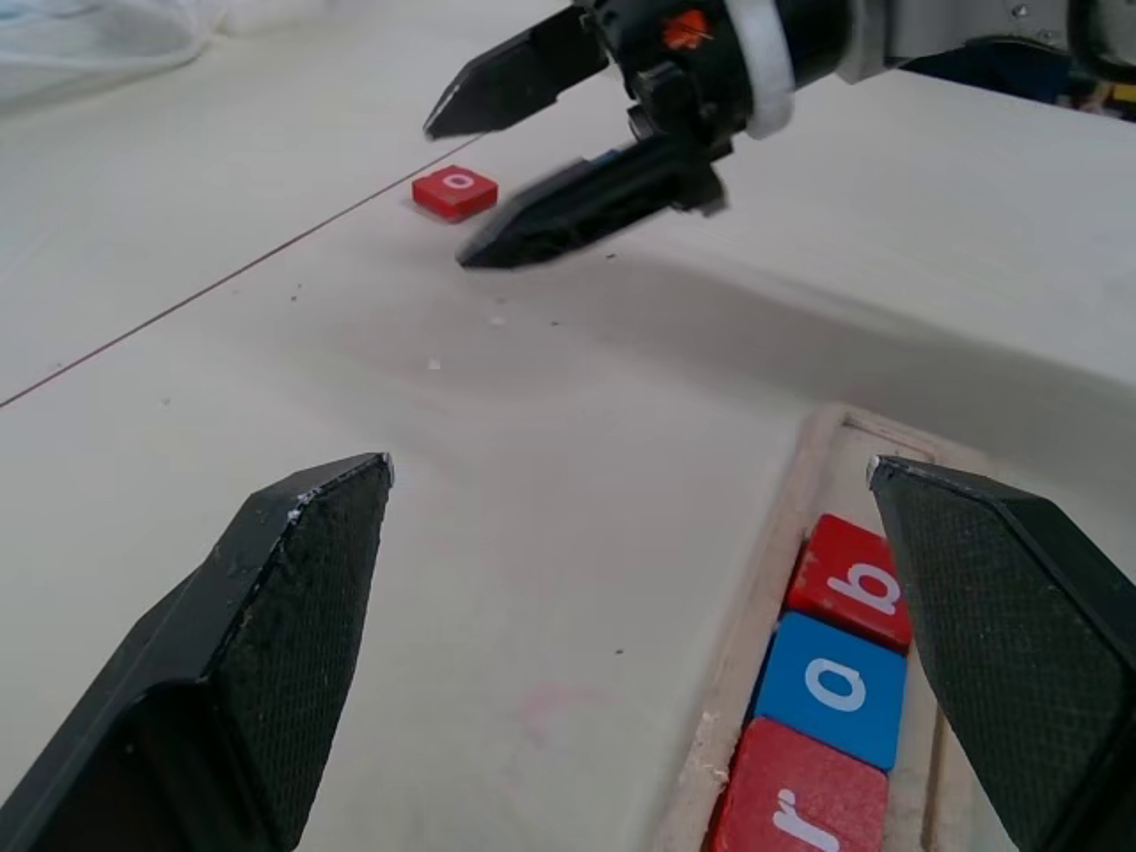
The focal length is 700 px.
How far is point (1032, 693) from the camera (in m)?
0.069
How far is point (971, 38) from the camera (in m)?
0.208
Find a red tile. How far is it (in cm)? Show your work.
Location: (457, 189)
Opposite edges: (410, 194), (497, 194)
Size in pixels = 497 − 410 = 87 px
Actual size ≈ 4.0 cm
Depth = focal length × actual size / size in pixels = 700 × 4.0 / 87 = 32.2 cm
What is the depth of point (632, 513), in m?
0.208
